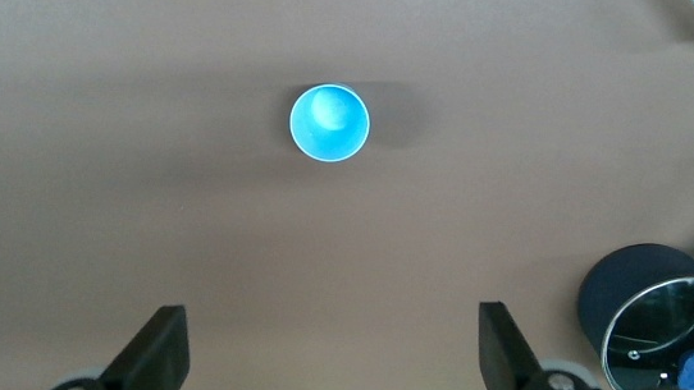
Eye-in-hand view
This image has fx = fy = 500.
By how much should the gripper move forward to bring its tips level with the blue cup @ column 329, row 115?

395 millimeters

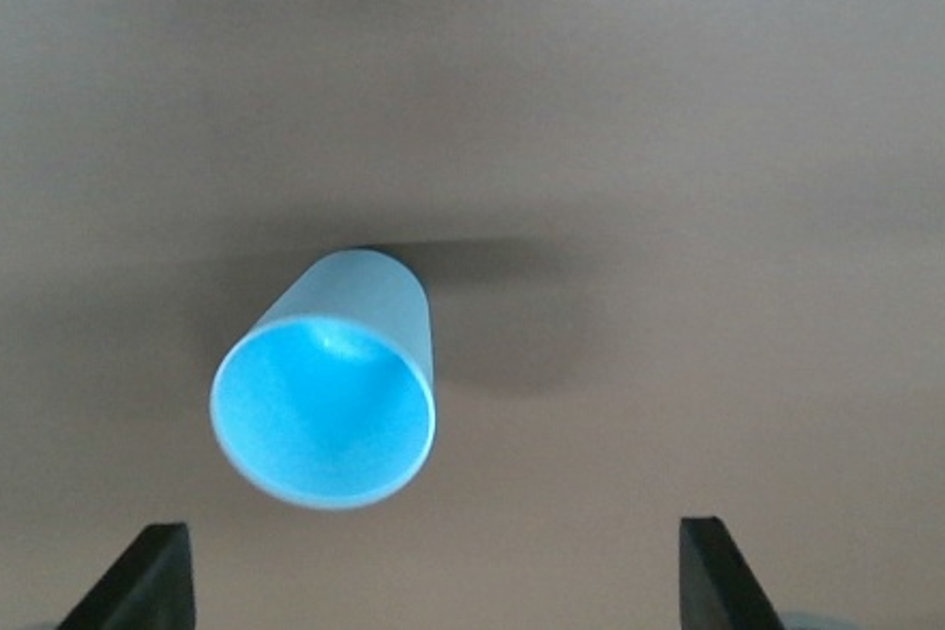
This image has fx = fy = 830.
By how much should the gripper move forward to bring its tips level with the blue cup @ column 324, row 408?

176 millimeters

